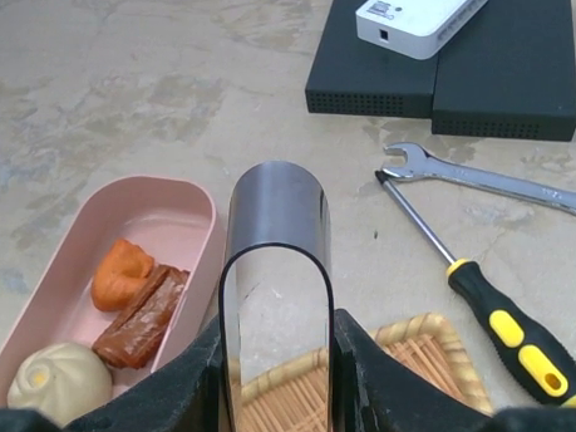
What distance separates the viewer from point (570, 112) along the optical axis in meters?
0.38

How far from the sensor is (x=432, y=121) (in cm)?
41.0

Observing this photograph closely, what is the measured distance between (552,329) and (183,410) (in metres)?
0.29

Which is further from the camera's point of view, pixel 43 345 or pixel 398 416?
pixel 43 345

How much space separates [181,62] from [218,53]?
3.7 cm

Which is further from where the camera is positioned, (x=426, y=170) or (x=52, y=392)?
(x=426, y=170)

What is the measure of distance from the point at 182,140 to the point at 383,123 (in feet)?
0.54

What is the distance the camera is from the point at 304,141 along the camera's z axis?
0.43m

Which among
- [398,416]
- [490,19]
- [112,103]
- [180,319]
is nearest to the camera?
[398,416]

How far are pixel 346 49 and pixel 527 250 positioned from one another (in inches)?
8.59

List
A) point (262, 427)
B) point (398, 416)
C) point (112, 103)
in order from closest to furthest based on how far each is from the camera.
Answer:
1. point (398, 416)
2. point (262, 427)
3. point (112, 103)

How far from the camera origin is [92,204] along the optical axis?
0.38m

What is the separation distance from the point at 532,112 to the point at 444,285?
0.14m

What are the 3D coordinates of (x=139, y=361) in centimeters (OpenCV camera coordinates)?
(-8.9, 8.7, 32.2)

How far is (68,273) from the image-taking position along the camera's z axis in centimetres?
36.0

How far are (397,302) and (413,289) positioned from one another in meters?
0.01

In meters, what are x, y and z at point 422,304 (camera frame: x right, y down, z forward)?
(0.083, 0.055, 0.336)

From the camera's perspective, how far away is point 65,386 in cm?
29.9

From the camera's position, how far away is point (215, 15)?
1.840ft

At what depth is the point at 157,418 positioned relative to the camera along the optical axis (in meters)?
0.08

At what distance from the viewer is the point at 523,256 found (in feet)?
1.13

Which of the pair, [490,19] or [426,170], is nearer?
[426,170]

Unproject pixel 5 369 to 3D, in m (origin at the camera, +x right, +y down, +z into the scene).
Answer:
(-0.166, 0.090, 0.314)
